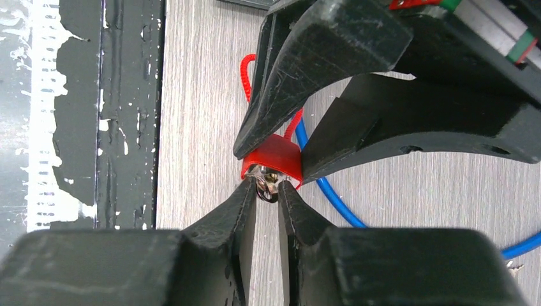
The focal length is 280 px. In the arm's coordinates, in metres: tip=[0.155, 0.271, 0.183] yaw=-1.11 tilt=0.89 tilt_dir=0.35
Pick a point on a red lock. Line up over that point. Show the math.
Red lock: pixel (277, 155)
Going straight down, the gripper lands at: (266, 184)
Gap right in the picture ≈ 0.007 m
Gap up in the picture ≈ 0.017 m
Picture right, in the arm's axes = (cos(yaw), sin(yaw)) = (cos(-1.11), sin(-1.11)) = (0.445, -0.896)
Picture up, in the arm's axes = (-sin(yaw), cos(yaw)) = (0.896, 0.445)
Move = gap right · picture right + gap up · picture up = 0.007 · (0.445, -0.896) + 0.017 · (0.896, 0.445) = (0.018, 0.001) m
Goal = tip + move = (0.155, 0.271) + (0.018, 0.001) = (0.173, 0.272) m
Distance to move = √(0.018² + 0.001²) = 0.018 m
Lined up before moving (within 0.02 m)? 0.018 < 0.02, so yes
